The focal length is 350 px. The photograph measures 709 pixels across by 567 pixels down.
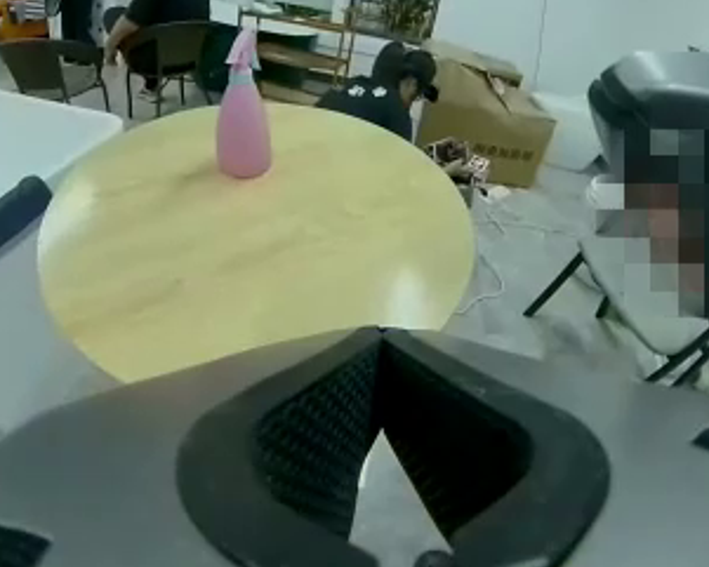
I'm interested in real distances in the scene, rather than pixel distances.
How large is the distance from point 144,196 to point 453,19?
2.744 m

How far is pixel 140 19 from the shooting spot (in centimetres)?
116.4

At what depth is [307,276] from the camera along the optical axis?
15.02 inches

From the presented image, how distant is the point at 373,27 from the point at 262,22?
1114mm

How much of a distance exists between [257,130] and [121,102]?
2.236 meters

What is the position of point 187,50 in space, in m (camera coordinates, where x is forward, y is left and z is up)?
(1.431, 0.881, 1.113)

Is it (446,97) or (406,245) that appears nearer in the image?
(406,245)

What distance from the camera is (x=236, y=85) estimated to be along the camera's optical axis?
15.12 inches

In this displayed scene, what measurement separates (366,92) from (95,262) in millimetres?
953

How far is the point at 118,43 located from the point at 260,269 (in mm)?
1791

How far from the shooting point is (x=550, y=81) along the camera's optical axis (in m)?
2.299

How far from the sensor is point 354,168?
1.723 feet

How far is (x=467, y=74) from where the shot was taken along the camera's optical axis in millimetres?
1454

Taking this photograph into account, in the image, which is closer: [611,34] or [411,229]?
[411,229]

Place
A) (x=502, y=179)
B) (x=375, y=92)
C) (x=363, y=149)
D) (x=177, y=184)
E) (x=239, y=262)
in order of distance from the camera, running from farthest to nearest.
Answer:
(x=502, y=179)
(x=375, y=92)
(x=363, y=149)
(x=177, y=184)
(x=239, y=262)

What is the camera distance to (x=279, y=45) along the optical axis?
6.100 ft

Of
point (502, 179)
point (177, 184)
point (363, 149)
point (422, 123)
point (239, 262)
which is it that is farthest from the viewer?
point (502, 179)

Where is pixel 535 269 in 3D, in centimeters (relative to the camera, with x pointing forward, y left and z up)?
(149.1, -79.4, 2.8)

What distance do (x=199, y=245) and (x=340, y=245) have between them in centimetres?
16.0

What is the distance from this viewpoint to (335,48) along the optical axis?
84.53 inches

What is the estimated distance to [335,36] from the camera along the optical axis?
2.034 metres

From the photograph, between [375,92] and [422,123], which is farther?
[422,123]

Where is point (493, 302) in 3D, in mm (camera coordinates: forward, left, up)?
(1344, -525, -89)
